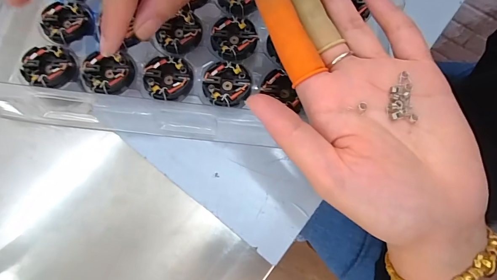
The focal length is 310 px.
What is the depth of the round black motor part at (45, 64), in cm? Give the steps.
Endpoints: (19, 68), (78, 68)
True size ≈ 3.9 cm
Size in the image = 78 - 19 = 59 px
Distance = focal length · true size / size in the image = 310 · 3.9 / 59 = 20.5 cm
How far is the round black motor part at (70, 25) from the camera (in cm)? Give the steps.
Endpoints: (39, 23), (94, 23)
True size ≈ 3.9 cm
Size in the image = 94 - 39 = 55 px
Distance = focal length · true size / size in the image = 310 · 3.9 / 55 = 22.0 cm
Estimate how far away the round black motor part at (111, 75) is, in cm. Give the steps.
Endpoints: (81, 72), (136, 72)
True size ≈ 3.7 cm
Size in the image = 136 - 81 = 55 px
Distance = focal length · true size / size in the image = 310 · 3.7 / 55 = 20.9 cm
